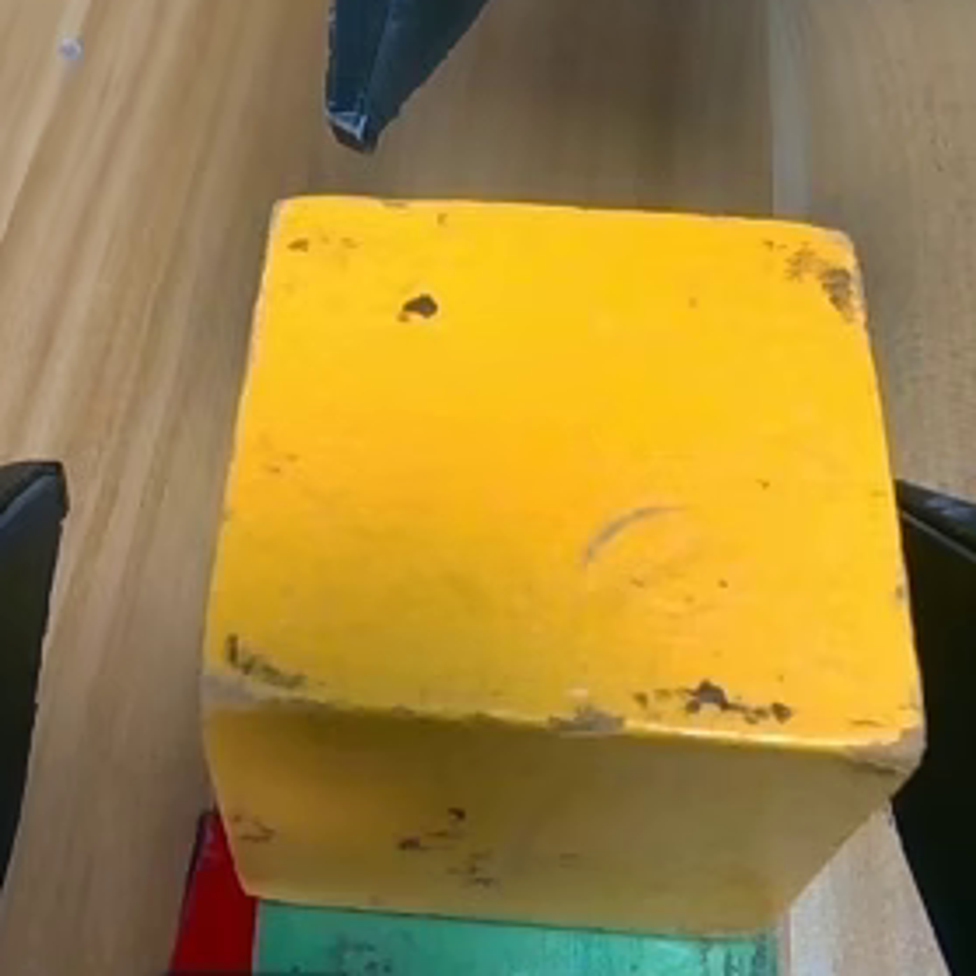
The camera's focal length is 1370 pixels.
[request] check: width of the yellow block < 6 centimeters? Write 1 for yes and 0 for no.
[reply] 1
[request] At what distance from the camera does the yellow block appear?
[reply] 8.3 centimeters
